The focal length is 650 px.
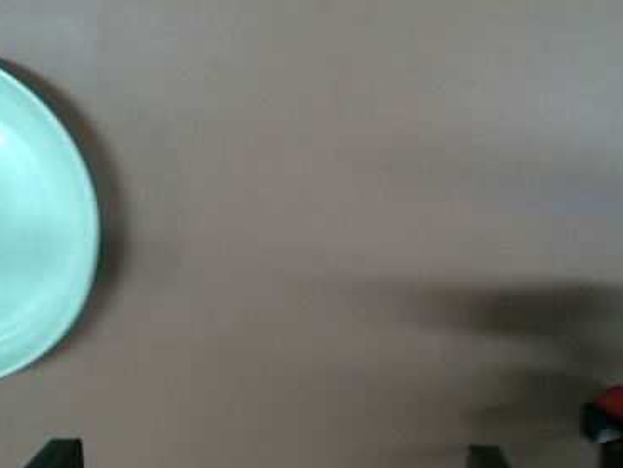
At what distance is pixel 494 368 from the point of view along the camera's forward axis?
40.7 cm

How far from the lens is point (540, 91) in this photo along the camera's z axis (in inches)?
14.70

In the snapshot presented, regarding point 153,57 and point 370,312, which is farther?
point 370,312

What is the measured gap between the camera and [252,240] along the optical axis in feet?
1.284

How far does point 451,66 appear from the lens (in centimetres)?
37.1

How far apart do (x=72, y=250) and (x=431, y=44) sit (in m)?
0.239

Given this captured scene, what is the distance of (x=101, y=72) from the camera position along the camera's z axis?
1.224ft

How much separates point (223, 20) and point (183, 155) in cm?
8.0

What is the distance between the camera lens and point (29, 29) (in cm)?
36.9

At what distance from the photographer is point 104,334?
40.4 centimetres

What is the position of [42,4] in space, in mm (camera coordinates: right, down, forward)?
(-152, -130, 366)

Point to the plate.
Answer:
(29, 203)

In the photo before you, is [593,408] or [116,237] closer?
[593,408]

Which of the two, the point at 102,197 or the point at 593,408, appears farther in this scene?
the point at 102,197

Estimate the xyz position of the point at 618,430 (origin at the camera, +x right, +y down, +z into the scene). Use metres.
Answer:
(0.157, 0.100, 0.329)

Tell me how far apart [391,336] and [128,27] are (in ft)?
0.785

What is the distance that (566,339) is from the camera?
404 millimetres

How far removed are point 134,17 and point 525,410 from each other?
337 mm
